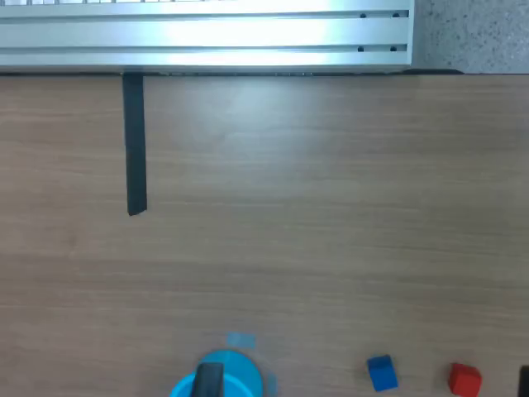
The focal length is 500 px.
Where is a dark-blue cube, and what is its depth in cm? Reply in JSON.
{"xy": [383, 374], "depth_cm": 54.0}
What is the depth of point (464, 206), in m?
0.533
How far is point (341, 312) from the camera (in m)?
0.566
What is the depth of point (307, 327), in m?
0.573
